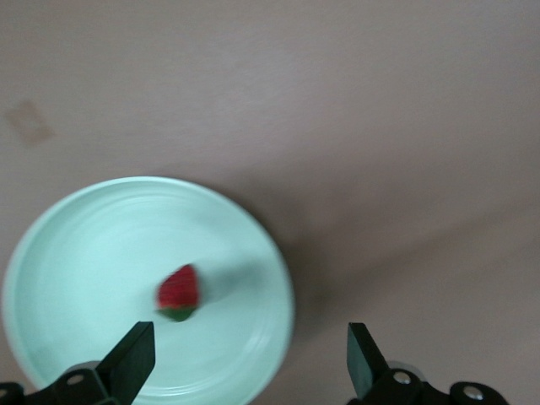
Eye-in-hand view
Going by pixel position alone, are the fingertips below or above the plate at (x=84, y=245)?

Below

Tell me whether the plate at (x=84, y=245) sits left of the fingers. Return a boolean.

True

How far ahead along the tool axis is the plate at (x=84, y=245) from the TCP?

0.078 meters

